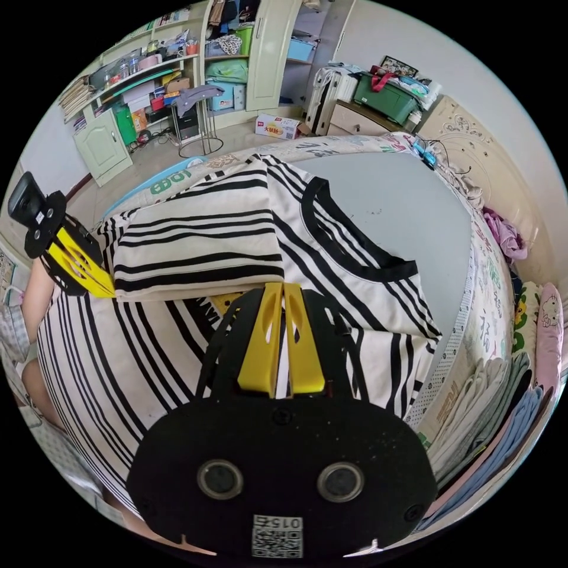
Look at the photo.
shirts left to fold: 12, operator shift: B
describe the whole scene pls A striped shirt is spread out on a grey surface, with two black and yellow grippers over it and folded clothes stacked to the right. Behind it are pale green cabinets and shelves full of household items, plus a green bin on top of a drawer unit. Part of a person is visible at the left edge.
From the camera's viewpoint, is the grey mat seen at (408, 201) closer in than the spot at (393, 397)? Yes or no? no
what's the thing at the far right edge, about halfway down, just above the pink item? a crumpled pinkish-purple cloth
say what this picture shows A fisheye view of black grippers with yellow fingers over a black-and-white striped shirt on a bed or table in a cluttered room.
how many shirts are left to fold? There are 12 shirts left to fold.
